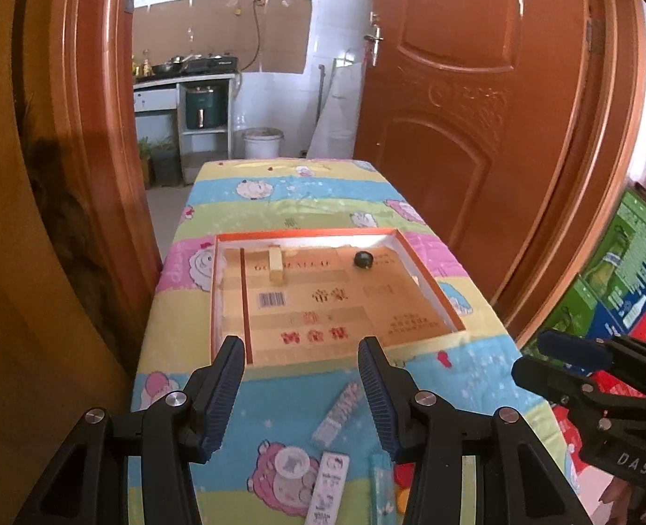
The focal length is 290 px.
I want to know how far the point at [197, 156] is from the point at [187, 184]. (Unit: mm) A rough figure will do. Close to 208 mm.
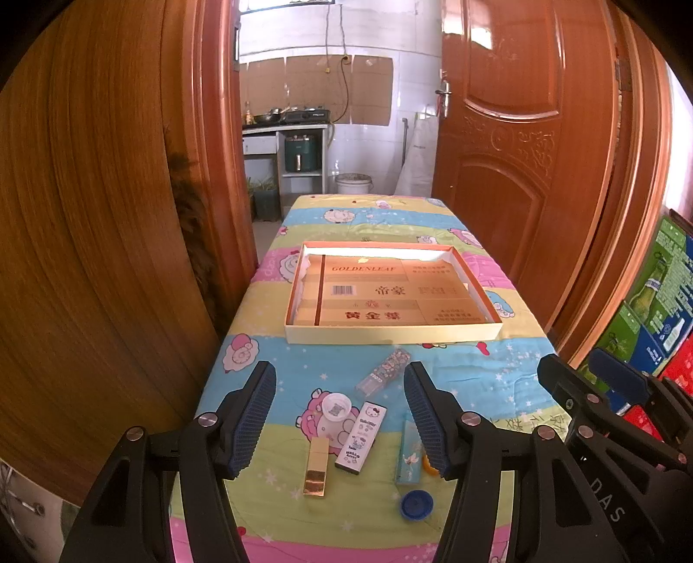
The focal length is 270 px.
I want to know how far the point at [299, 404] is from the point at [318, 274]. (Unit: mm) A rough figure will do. Close to 248 mm.
